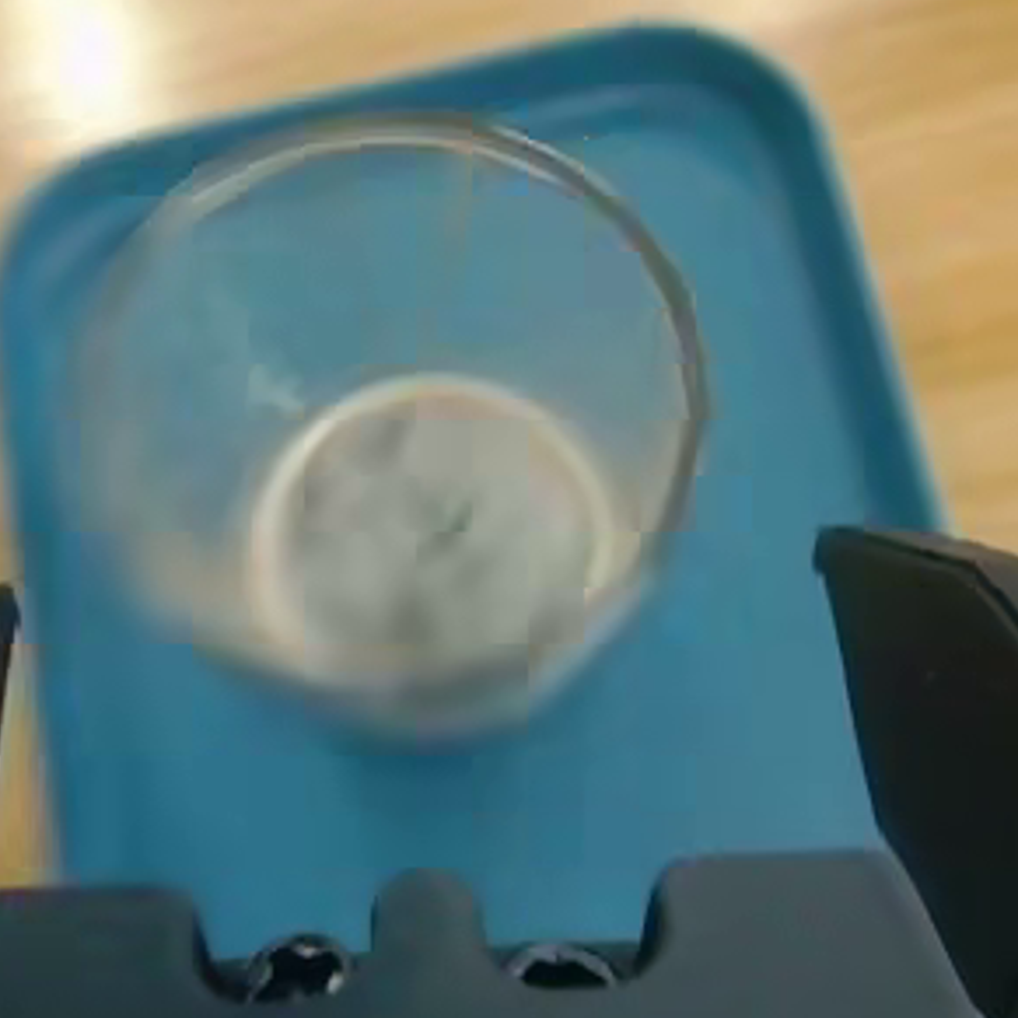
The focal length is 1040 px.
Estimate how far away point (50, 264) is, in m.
0.218
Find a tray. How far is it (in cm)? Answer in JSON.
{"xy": [701, 743], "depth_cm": 19.0}
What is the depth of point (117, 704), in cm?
20.5
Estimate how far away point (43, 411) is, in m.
0.217
